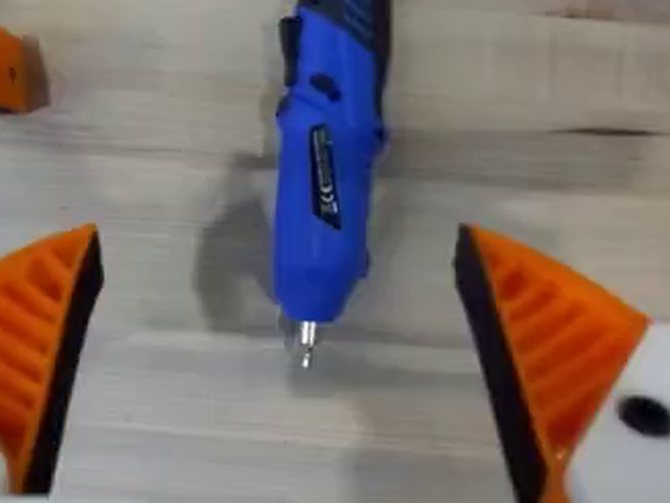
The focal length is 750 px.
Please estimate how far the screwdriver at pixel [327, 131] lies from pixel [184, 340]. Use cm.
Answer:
13.8 centimeters
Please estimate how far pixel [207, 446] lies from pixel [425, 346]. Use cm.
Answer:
13.0 centimeters
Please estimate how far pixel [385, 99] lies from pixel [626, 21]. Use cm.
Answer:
13.2 centimeters
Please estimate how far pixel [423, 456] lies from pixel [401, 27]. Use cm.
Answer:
23.0 centimeters
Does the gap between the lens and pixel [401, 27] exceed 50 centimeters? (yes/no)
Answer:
no
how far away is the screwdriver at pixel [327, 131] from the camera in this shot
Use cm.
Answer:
35.3 centimeters
